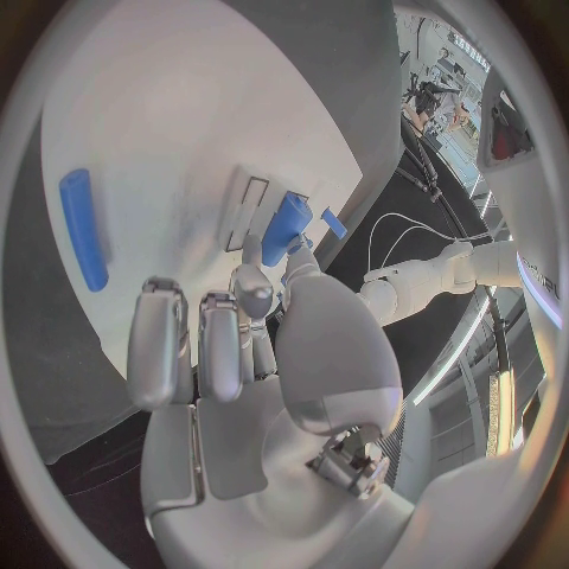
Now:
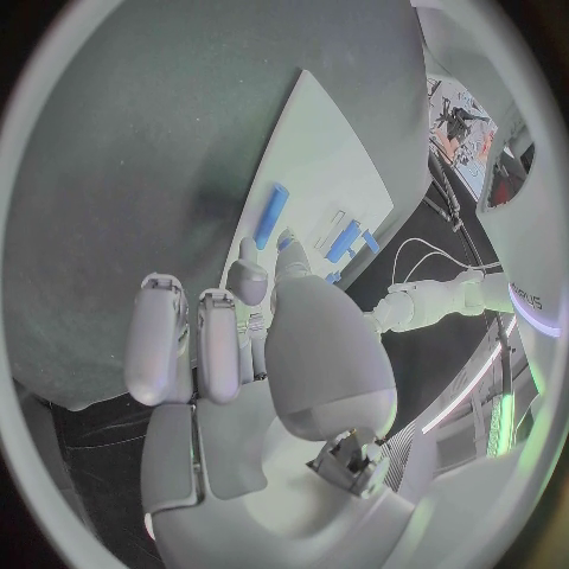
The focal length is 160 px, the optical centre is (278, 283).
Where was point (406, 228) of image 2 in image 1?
[378, 204]
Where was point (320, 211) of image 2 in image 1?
[219, 192]
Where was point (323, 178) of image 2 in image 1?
[192, 127]
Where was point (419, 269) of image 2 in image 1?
[398, 247]
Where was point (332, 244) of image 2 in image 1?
[264, 242]
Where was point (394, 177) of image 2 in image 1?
[358, 131]
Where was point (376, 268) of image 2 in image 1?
[349, 252]
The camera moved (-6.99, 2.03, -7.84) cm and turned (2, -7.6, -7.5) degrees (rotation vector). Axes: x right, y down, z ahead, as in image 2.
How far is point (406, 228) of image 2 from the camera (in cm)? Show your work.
Match in image 1: (378, 204)
Lens distortion: too large to triangulate
Depth by eye: about 60.2 cm
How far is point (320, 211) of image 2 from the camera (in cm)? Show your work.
Match in image 1: (219, 192)
Lens distortion: too large to triangulate
Depth by eye: about 17.9 cm
